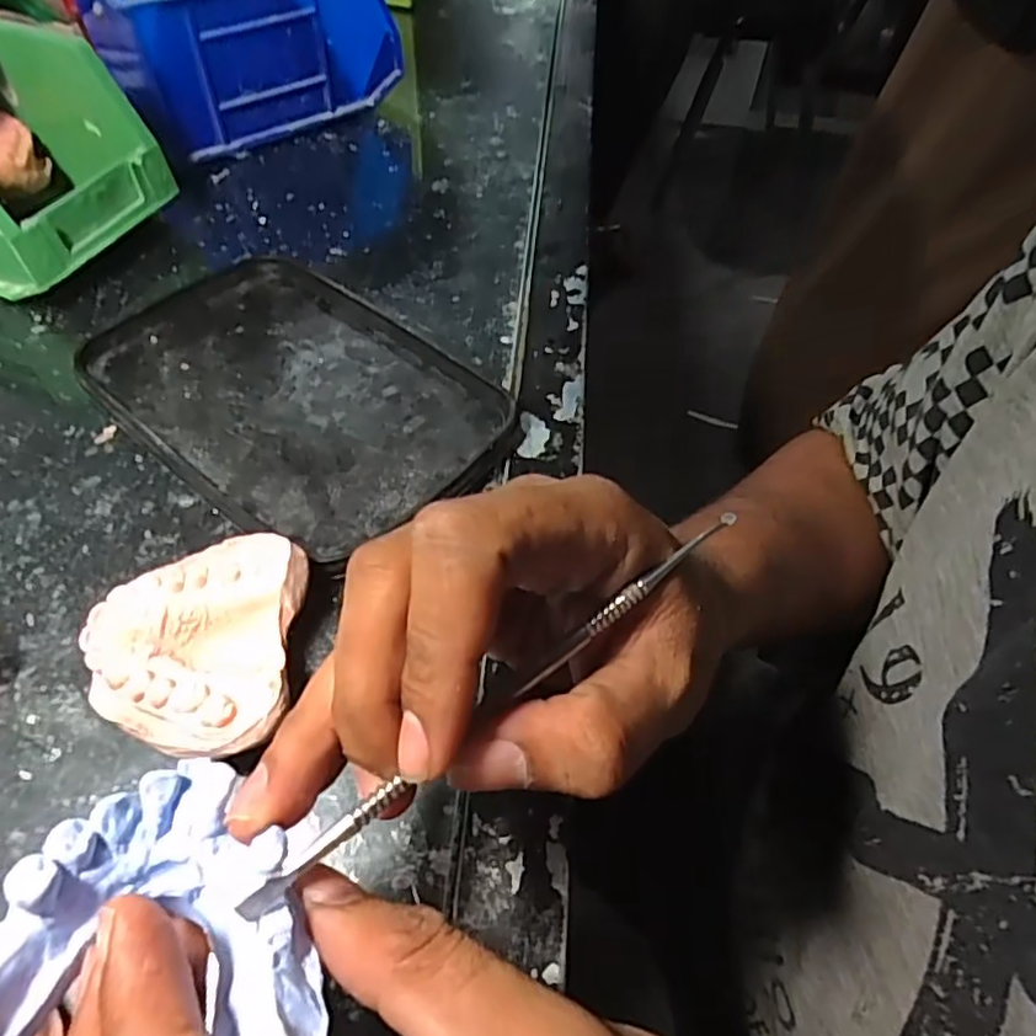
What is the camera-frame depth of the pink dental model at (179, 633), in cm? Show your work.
Opposite edges: (78, 643), (287, 643)
Actual size parallel to the image plane ≈ 6.7 cm
Apparent size = 287 − 78 = 209 px
Focal length ≈ 700 px
Depth = focal length × actual size ÷ apparent size = 700 × 6.7 ÷ 209 = 22.4 cm
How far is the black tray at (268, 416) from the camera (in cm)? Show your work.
Opposite edges: (158, 299), (460, 495)
Actual size parallel to the image plane ≈ 16.0 cm
Apparent size = √((460 − 158)² + (495 − 299)²) = 360 px
Depth = focal length × actual size ÷ apparent size = 700 × 16.0 ÷ 360 = 31.1 cm
